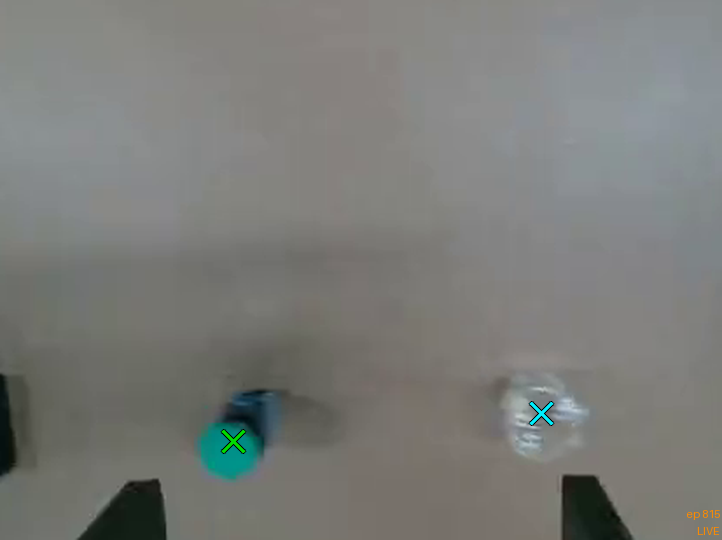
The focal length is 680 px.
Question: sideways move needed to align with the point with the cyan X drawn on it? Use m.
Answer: right by 0.106 m

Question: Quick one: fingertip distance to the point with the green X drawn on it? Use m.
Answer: 0.304 m

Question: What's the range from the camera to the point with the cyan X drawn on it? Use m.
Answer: 0.495 m

